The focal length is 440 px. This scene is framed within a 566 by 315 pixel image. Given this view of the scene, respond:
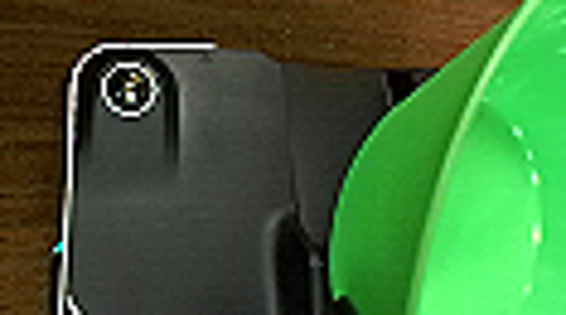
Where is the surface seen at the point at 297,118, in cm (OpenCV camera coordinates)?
(1.9, -5.1, 57.1)

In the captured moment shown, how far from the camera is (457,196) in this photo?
167mm

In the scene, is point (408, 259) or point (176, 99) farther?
point (176, 99)

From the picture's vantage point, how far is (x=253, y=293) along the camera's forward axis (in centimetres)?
44.4

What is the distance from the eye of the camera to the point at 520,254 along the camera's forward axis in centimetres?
17.9

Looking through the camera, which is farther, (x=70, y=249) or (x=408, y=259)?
(x=70, y=249)

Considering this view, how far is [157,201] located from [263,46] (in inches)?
12.97

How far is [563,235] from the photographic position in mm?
176

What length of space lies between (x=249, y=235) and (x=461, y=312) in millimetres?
305

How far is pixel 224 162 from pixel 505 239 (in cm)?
32.8

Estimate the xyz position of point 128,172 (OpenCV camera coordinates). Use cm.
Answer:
(-15.2, 1.4, 43.3)

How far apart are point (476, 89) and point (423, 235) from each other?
0.036 m

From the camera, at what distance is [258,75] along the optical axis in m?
0.510

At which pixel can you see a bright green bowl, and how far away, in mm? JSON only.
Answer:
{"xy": [524, 167], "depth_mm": 177}

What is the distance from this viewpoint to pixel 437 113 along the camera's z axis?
0.114 meters

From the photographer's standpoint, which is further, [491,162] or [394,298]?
[491,162]

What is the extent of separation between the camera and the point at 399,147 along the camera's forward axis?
12.6 centimetres

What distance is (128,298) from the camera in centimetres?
41.1
